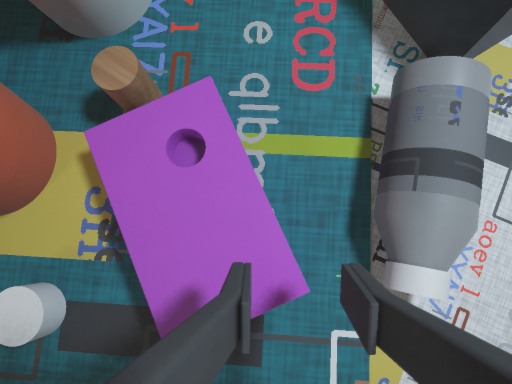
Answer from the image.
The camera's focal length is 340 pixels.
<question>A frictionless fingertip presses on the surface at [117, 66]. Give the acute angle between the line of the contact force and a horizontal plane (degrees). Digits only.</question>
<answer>90</answer>
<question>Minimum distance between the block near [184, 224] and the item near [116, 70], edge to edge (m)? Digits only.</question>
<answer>0.007</answer>
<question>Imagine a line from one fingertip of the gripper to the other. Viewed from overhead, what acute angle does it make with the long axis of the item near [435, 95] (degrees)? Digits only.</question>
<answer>79</answer>
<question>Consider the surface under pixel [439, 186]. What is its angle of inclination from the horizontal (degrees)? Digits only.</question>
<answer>10</answer>
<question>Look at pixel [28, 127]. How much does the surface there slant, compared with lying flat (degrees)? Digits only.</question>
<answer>84</answer>
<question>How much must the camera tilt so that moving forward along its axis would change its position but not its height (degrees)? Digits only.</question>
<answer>80</answer>
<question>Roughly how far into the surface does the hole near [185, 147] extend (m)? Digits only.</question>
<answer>0.015</answer>
